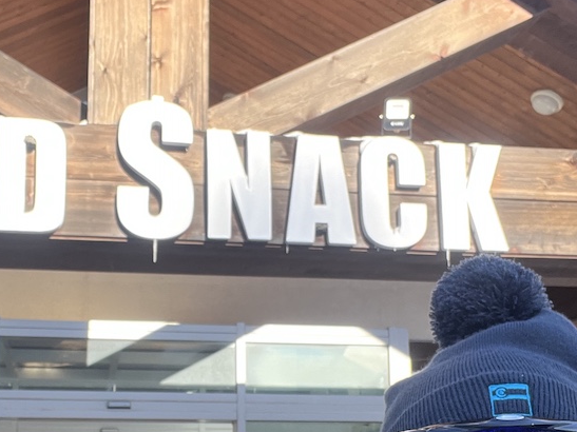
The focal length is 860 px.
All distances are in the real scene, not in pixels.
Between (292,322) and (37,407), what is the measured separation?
2.36m

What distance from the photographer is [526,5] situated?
4.56 meters

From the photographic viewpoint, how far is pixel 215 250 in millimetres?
3705

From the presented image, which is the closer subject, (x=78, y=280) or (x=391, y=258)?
(x=391, y=258)

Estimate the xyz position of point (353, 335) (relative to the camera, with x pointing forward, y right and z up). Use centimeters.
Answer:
(617, 46, -86)

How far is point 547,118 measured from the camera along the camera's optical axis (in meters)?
6.39

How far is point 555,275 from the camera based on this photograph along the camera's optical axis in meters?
4.22

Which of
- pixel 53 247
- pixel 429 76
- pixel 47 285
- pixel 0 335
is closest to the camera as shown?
pixel 53 247

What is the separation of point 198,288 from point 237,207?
11.3 feet

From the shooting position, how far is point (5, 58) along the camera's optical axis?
12.7ft

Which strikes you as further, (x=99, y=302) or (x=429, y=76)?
(x=99, y=302)

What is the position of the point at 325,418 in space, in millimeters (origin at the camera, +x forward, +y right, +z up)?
(5889, 257, -1410)

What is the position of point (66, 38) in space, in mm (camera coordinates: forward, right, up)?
(7037, -1788, 1411)

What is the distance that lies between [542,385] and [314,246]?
2.75 m

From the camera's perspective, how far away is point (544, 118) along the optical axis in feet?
21.0

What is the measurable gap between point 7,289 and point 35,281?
23 cm

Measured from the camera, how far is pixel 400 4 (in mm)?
6000

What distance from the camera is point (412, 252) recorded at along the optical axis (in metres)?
3.85

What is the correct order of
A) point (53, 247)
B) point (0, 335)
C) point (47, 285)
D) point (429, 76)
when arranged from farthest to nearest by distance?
1. point (47, 285)
2. point (0, 335)
3. point (429, 76)
4. point (53, 247)

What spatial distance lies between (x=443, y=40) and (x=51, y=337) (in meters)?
3.23

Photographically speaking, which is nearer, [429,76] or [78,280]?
[429,76]

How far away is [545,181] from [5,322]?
11.7ft

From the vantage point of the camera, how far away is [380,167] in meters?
3.93
